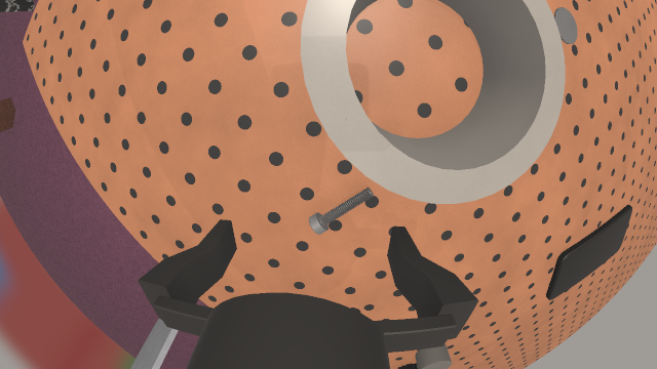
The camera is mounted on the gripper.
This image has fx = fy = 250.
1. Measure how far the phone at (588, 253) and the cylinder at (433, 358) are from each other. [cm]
19.4 centimeters
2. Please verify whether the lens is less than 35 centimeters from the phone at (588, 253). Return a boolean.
true
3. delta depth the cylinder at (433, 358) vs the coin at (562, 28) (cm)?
10.0 centimeters
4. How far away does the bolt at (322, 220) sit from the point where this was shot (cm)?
13.4 centimeters
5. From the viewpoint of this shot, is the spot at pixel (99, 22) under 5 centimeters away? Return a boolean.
false
